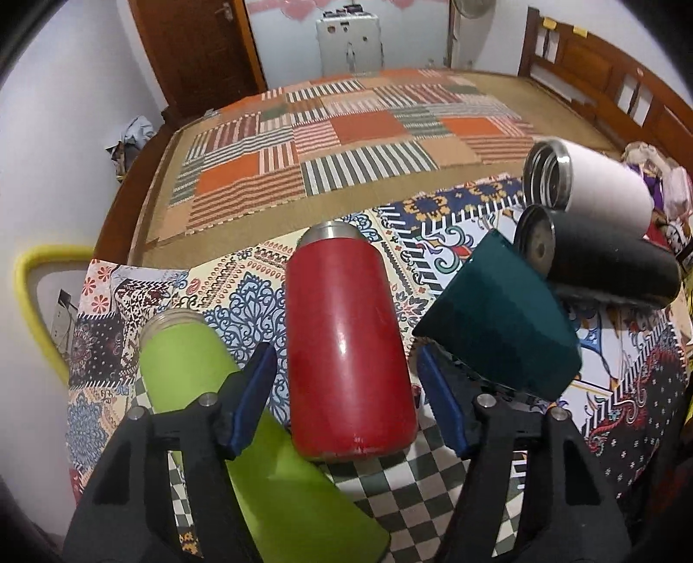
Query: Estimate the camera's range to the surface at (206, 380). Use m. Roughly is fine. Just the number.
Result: 0.11
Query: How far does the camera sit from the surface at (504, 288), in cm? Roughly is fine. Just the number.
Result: 10
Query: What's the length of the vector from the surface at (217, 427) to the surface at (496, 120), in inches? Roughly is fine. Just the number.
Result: 38
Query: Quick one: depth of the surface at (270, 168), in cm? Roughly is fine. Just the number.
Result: 58
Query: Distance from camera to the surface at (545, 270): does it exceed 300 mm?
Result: No
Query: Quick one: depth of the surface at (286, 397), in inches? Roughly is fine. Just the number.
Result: 6
